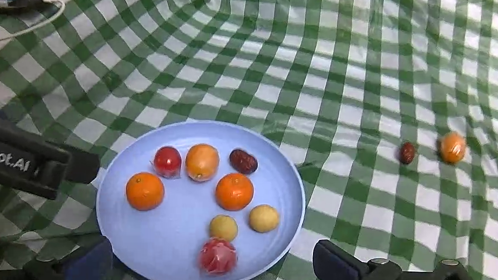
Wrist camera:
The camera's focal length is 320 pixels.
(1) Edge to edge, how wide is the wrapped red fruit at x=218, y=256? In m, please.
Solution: 0.031 meters
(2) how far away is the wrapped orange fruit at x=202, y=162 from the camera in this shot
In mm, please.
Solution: 322 millimeters
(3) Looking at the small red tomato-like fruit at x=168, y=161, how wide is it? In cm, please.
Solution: 3.0 centimeters
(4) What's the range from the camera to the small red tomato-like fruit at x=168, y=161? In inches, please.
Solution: 13.0 inches
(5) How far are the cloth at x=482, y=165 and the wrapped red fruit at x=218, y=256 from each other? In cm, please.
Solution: 40.3 centimeters
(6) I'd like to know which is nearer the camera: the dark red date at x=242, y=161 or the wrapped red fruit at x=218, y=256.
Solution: The wrapped red fruit
